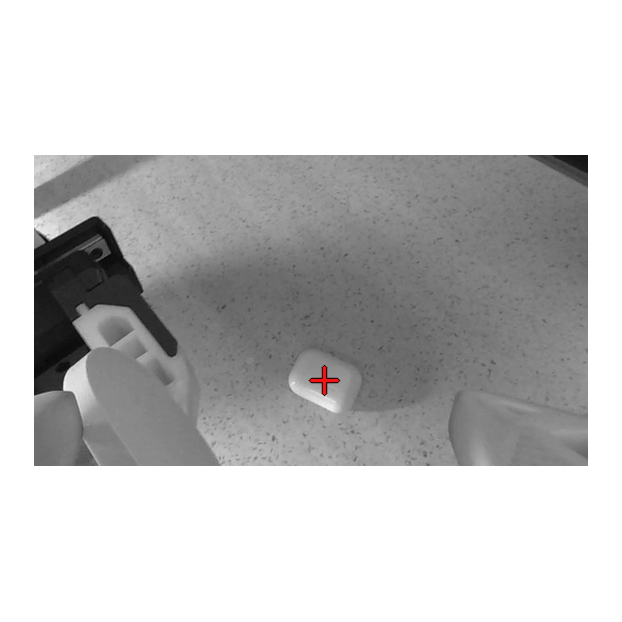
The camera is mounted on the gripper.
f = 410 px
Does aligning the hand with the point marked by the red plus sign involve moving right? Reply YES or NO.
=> YES
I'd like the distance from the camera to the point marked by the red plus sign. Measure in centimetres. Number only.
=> 34.6
